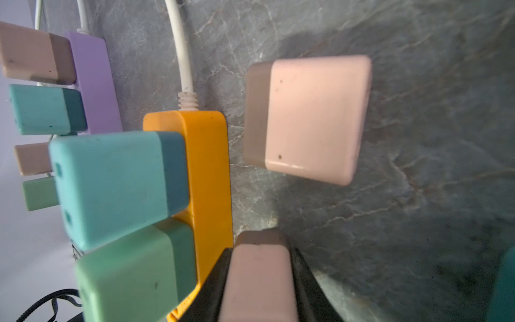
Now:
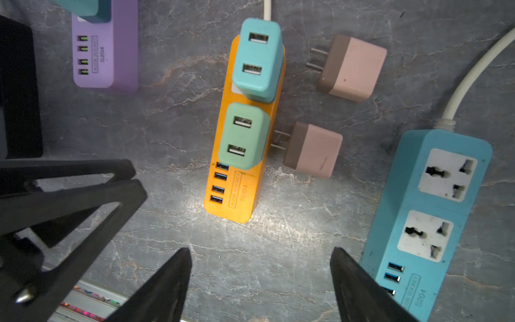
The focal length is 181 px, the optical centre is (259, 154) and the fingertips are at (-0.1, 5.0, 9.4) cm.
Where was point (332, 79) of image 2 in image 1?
[260, 156]
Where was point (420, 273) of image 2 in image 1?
out of view
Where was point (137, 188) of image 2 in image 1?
out of view
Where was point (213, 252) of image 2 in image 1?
out of view
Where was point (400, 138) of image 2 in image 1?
[500, 258]
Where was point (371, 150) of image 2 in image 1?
[411, 276]
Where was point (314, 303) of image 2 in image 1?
out of view
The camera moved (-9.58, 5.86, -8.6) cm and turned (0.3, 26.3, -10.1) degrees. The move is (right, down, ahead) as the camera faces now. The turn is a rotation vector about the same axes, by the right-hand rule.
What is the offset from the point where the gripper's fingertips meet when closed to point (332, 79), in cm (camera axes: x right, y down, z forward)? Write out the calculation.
In image 1: (260, 156)
Lens distortion: small
Corrected for the turn = (260, 156) rotated by (-0.3, -26.3, 10.1) degrees = (171, 149)
Disparity in x = 171 - 332 = -161 px
Pixels from centre = 171 - 259 = -88 px
Depth = (focal length · move right - pixels from centre · move ahead) / disparity = (181 · (-9.58) - (-88) · (-8.6)) / (-161) = (-1733.98 - 756.8) / (-161) = -2490.78 / (-161) = 15.5 cm
Right of the camera ≈ 6.2 cm
Down from the camera ≈ -6.1 cm
From the fingertips = (right, down, depth) - fingertips = (6.2, -6.1, 15.5) - (-0.1, 5.0, 9.4) = (6.3, -11.1, 6.1) cm
Between the fingers? no
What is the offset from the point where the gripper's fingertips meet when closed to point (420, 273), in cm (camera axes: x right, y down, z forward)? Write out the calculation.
In image 1: out of view, so can't triangulate
Depth by eye ≈ 15.1 cm
Right of the camera ≈ 13.5 cm
Down from the camera ≈ 9.3 cm
From the fingertips = (right, down, depth) - fingertips = (13.5, 9.3, 15.1) - (-0.1, 5.0, 9.4) = (13.6, 4.3, 5.7) cm
Between the fingers? no
